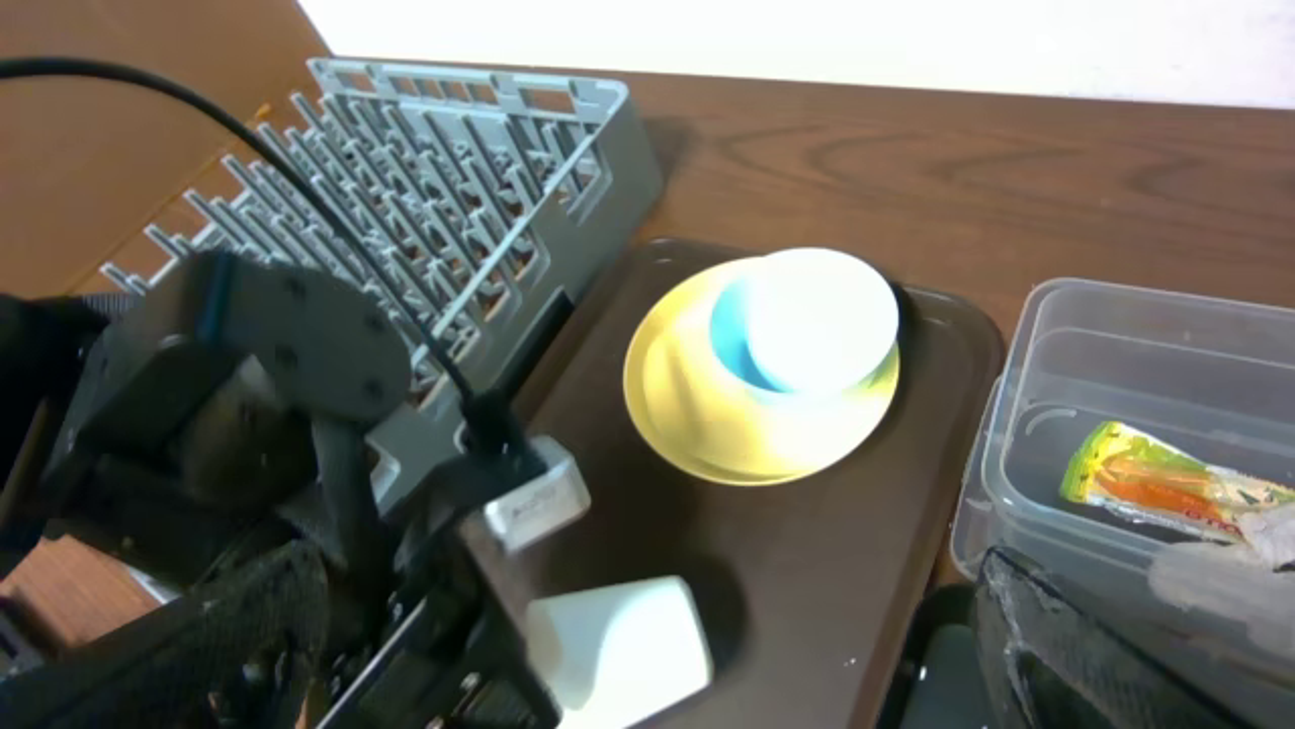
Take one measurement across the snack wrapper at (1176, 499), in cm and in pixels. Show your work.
Physical size ≈ 3.7 cm
Edges: (1168, 525), (1190, 456)
Size in the image = √((1190 - 1168)² + (525 - 456)²) = 72 px
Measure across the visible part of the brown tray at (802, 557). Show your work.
Physical size ≈ 28.2 cm
Edges: (531, 422), (935, 555)
Size in the image = √((935 - 531)² + (555 - 422)²) = 425 px
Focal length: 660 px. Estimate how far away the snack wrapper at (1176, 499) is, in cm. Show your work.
Depth = focal length × physical size / size in the image = 660 × 3.7 / 72 = 33.9 cm
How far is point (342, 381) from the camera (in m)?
0.20
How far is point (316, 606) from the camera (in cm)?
9.4
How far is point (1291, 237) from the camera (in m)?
0.41
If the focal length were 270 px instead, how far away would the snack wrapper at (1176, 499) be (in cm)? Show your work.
Depth = focal length × physical size / size in the image = 270 × 3.7 / 72 = 13.9 cm
